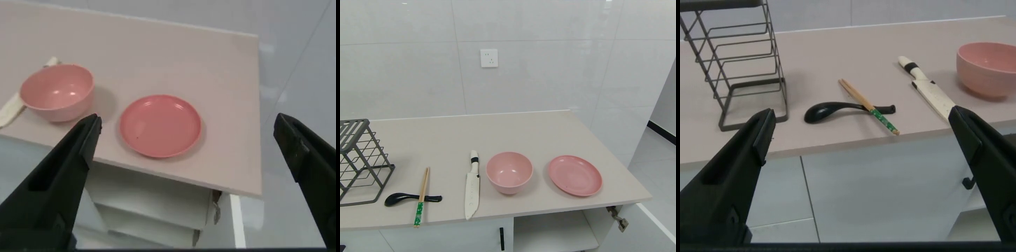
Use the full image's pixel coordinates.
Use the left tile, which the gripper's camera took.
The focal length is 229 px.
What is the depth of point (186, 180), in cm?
42.2
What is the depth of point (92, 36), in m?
0.724
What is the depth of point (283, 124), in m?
0.112
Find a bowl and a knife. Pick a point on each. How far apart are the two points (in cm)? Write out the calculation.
Bowl: pixel (56, 91), depth ~ 52.8 cm
Knife: pixel (6, 117), depth ~ 49.2 cm
Gap across the image ~ 11.3 cm
Depth gap = 52.8 - 49.2 = 3.6 cm
Distance = sqrt(gap across the image**2 + depth gap**2) = sqrt(11.3**2 + 3.6**2) = 11.9 cm
